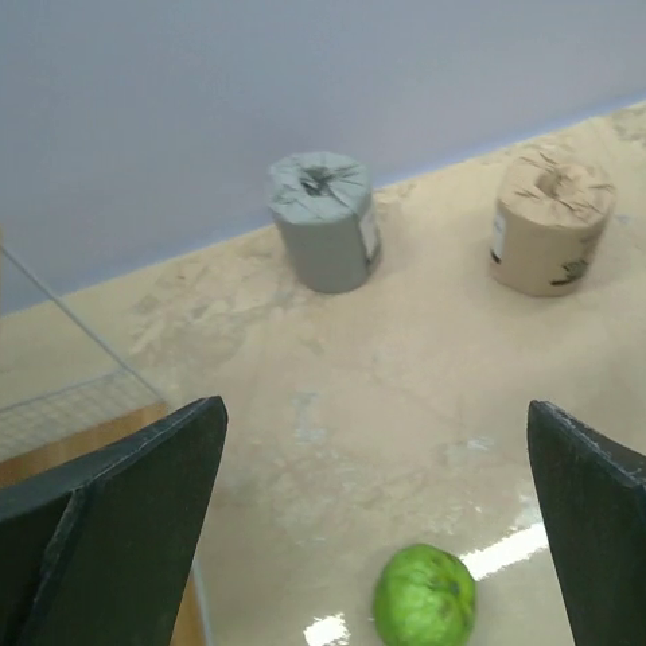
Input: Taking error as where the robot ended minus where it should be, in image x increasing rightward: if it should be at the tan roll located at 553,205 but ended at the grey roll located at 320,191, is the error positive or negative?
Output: negative
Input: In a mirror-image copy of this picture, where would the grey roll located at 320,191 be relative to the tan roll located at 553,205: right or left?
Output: right
